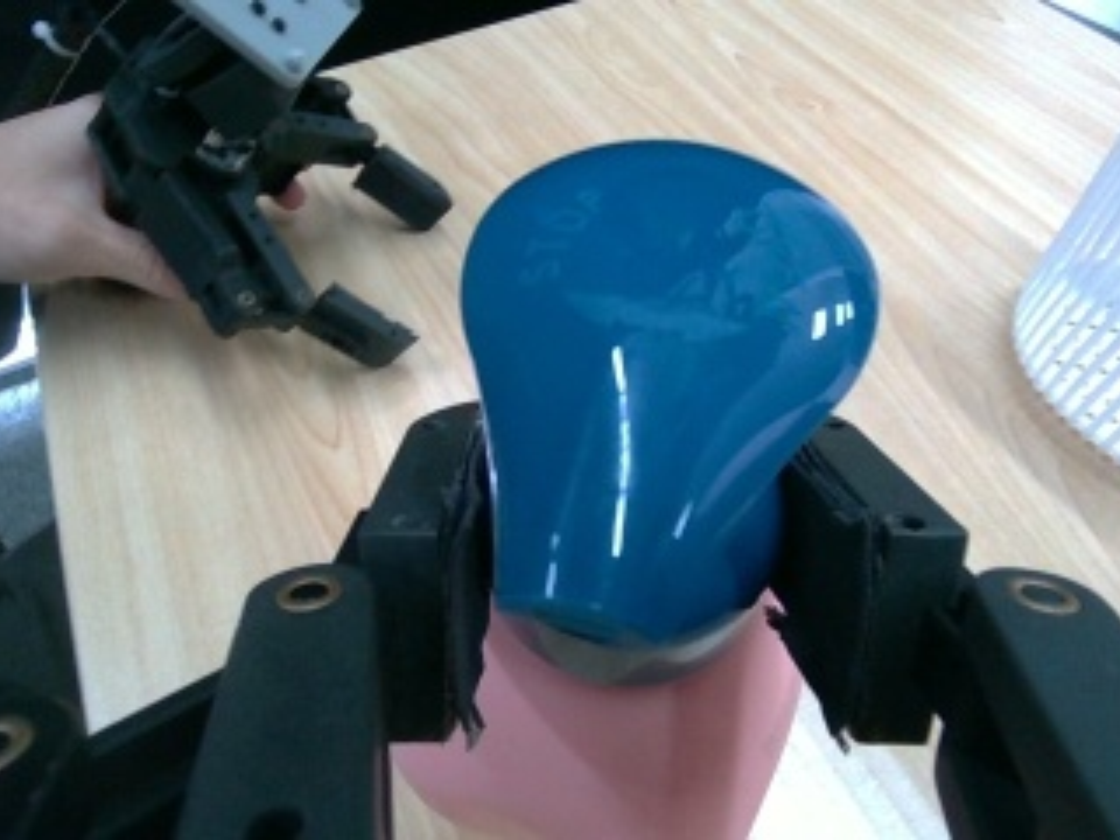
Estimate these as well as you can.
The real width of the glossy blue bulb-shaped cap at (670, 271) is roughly 3.6 centimeters.
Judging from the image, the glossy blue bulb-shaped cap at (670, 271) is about 5.4 centimeters long.
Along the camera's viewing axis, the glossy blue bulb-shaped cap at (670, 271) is 7.6 centimeters out.
